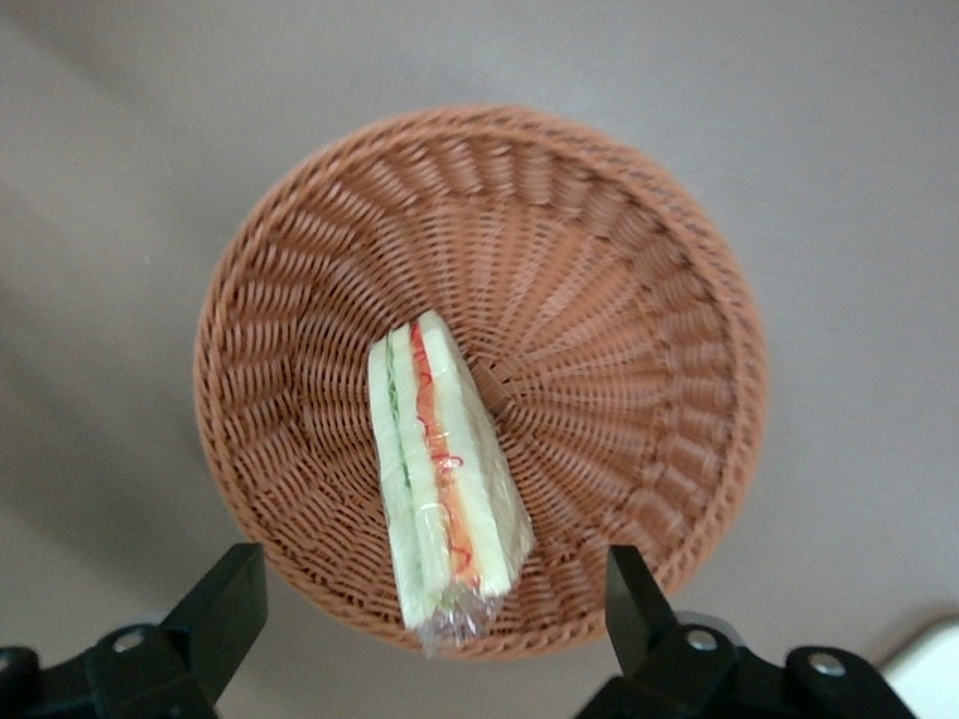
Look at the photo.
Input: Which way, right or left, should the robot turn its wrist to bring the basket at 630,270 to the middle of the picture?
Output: right
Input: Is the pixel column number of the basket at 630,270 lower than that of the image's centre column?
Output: no
